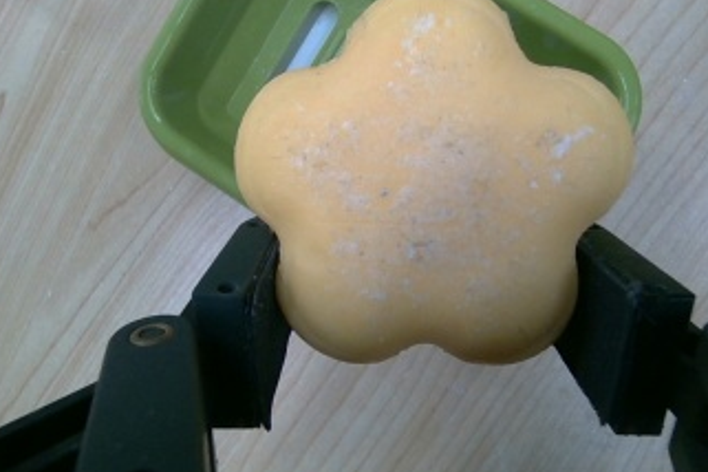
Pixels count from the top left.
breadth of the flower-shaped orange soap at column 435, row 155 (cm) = 5.3
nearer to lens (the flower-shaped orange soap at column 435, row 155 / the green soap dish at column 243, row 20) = flower-shaped orange soap
